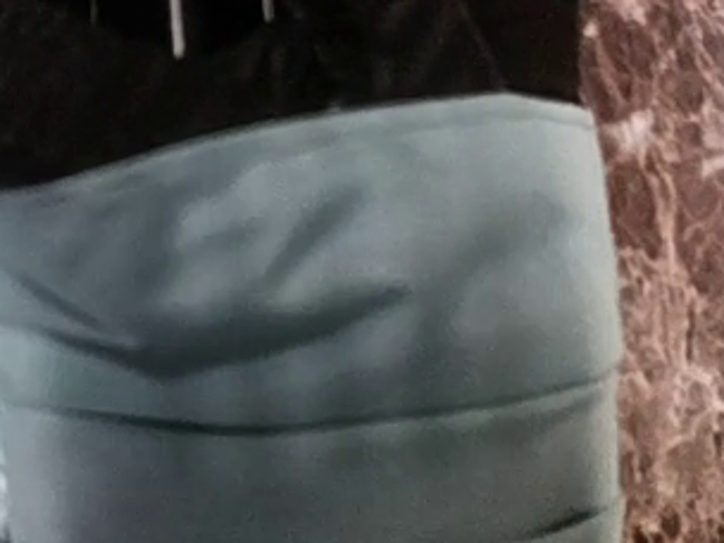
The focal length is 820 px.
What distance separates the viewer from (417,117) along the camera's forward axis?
0.050 m

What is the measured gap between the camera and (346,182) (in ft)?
0.163

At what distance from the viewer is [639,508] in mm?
101

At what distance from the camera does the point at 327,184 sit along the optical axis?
0.049 metres

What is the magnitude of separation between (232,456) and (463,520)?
1.8 centimetres

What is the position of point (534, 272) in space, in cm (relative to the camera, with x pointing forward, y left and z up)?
(5.6, -1.2, 0.0)

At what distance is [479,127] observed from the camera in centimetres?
5.2

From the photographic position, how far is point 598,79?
10.0 centimetres

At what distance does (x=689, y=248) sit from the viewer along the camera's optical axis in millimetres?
97

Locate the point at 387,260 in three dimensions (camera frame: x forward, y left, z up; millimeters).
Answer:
(51, -2, 1)

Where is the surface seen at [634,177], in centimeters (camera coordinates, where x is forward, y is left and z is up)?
(9.9, -3.5, 1.1)

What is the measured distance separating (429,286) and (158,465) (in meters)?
0.023

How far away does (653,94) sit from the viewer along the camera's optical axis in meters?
0.098

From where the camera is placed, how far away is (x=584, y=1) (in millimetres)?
100
